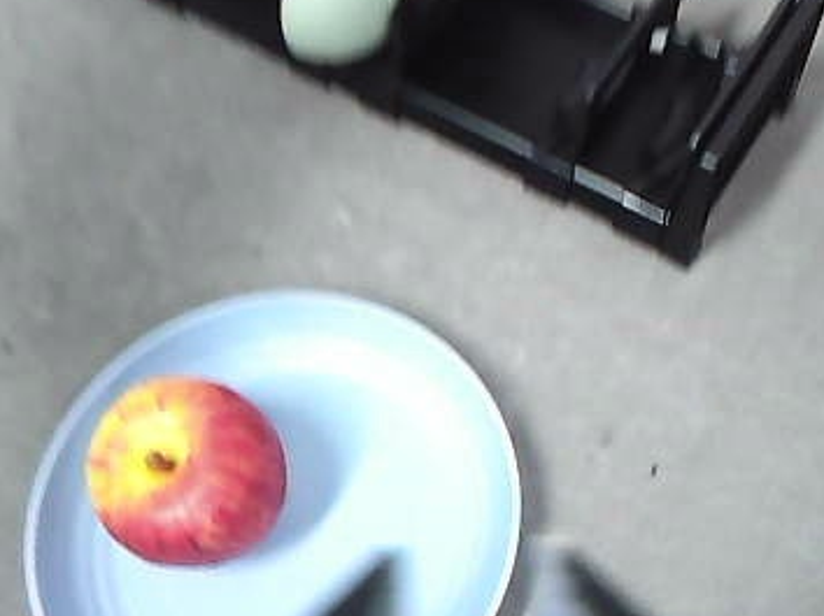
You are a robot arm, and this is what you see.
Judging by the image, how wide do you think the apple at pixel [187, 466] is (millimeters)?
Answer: approx. 72 mm
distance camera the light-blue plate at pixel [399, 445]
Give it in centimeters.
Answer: approx. 46.1 cm
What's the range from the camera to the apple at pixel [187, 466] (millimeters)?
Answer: approx. 383 mm
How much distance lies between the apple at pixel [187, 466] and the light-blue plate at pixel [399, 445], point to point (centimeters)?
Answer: approx. 10.6 cm
